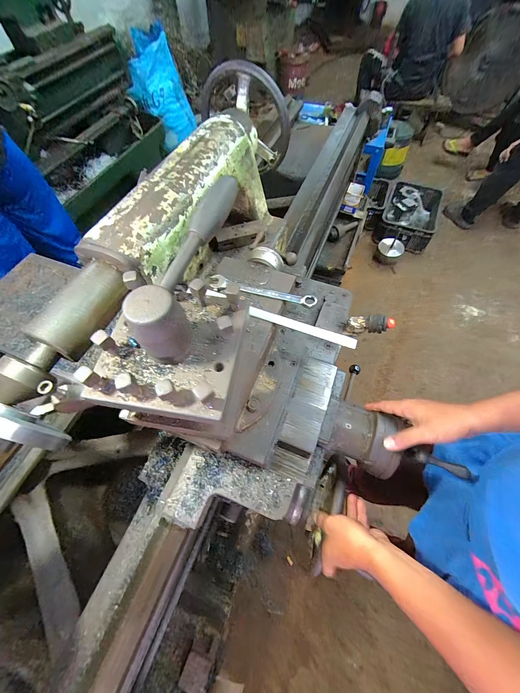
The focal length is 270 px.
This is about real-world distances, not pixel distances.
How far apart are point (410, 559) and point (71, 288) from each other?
0.564 m

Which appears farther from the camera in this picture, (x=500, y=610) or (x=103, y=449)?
(x=103, y=449)

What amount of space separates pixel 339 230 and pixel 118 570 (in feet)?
4.657

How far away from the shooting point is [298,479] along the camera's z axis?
16.80 inches

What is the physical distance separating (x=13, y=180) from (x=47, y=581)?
4.373ft

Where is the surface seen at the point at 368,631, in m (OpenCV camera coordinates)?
(0.411, 1.082, 1.014)

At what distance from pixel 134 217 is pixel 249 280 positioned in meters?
0.196

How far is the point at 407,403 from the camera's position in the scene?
41.4 centimetres

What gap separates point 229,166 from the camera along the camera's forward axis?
0.511 meters

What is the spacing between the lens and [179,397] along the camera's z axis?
0.831ft

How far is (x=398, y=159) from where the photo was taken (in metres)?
2.082

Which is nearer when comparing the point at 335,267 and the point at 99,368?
the point at 99,368

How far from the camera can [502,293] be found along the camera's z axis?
170.8 centimetres

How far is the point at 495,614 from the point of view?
33.2 cm

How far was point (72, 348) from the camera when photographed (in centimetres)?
33.3

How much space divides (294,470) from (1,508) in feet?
1.764

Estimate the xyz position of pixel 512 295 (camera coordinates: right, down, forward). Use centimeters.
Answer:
(161.3, -32.8, 171.3)

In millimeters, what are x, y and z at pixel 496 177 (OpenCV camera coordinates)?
(1469, -1050, 1664)

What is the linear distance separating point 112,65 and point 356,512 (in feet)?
9.057

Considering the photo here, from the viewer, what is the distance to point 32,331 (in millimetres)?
317

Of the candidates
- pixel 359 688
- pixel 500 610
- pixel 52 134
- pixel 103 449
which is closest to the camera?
pixel 500 610

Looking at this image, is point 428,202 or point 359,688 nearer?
point 359,688

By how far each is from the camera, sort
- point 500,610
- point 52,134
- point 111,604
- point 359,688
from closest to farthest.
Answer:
point 500,610
point 111,604
point 359,688
point 52,134
